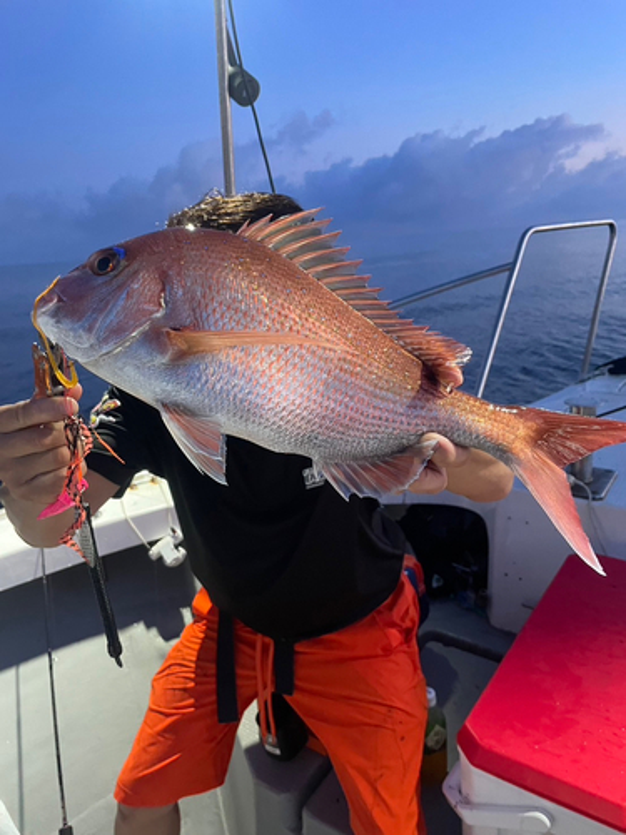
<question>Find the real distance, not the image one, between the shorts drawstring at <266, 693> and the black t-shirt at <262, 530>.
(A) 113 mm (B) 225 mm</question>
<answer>(B) 225 mm</answer>
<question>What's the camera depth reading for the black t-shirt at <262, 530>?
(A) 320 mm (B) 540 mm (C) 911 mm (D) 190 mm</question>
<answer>(C) 911 mm</answer>
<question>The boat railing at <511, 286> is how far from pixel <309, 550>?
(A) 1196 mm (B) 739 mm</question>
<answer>(B) 739 mm</answer>
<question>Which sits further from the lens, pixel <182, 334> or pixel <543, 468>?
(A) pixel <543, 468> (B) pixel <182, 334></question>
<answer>(A) pixel <543, 468></answer>
